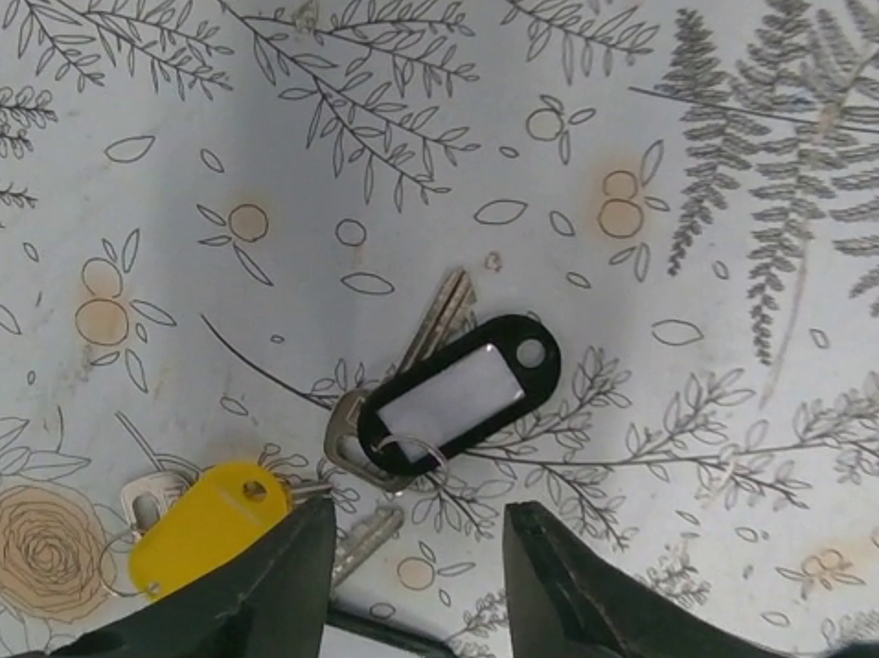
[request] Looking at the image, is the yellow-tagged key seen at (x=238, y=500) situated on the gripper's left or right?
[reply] Left.
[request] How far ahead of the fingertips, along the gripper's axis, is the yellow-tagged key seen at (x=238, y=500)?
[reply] 1.3 cm.
